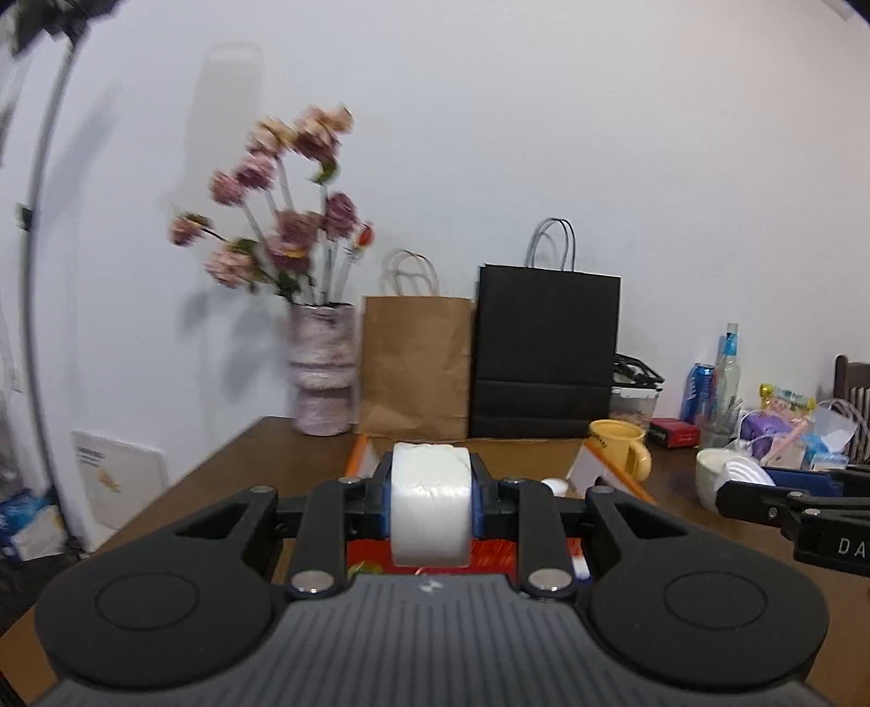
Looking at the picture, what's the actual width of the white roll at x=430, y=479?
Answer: 2.3 cm
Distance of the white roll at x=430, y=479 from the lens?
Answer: 11.3 cm
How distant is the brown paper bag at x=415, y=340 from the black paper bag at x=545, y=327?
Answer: 23.2 cm
